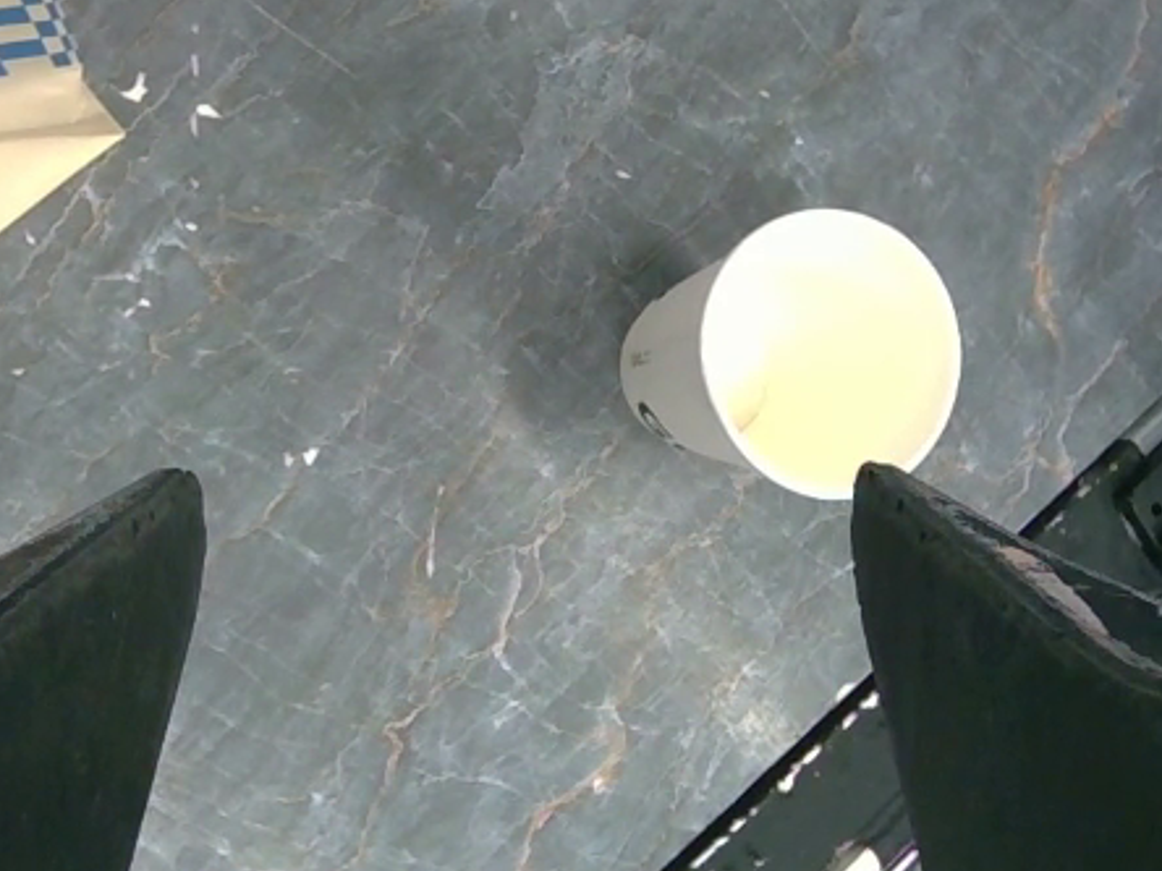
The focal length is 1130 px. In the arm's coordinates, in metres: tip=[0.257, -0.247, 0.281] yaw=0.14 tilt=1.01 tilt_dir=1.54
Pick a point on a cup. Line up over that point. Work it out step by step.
Cup: at (791, 362)
Spot straight below the gripper: (335, 485)
Offset right in the image: about 0.165 m
Offset up in the image: about 0.044 m
Image right, in the arm's axes = (cos(yaw), sin(yaw)) = (cos(0.14), sin(0.14)) = (0.990, 0.140)
Image up, in the arm's axes = (-sin(yaw), cos(yaw)) = (-0.140, 0.990)
Move = offset right * image right + offset up * image up = 0.165 * (0.990, 0.140) + 0.044 * (-0.140, 0.990) = (0.157, 0.067) m
Goal = tip + move = (0.257, -0.247) + (0.157, 0.067) = (0.414, -0.180) m
Length of the move = sqrt(0.157^2 + 0.067^2) = 0.171 m
Already lined up (within 0.02 m)? 0.171 >= 0.02, so no
